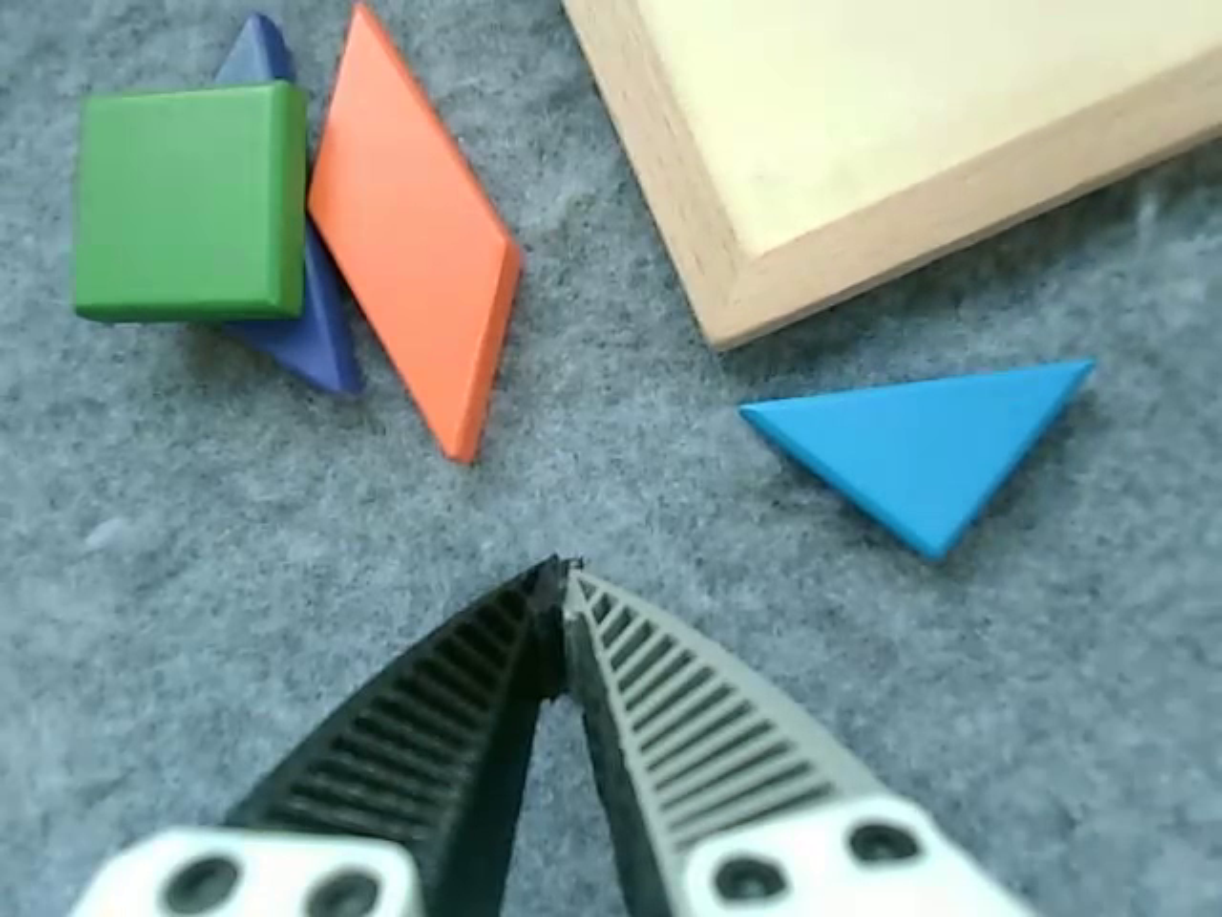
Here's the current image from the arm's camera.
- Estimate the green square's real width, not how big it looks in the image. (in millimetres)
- 35 mm
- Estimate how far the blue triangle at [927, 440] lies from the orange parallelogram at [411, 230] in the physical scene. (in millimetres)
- 79 mm
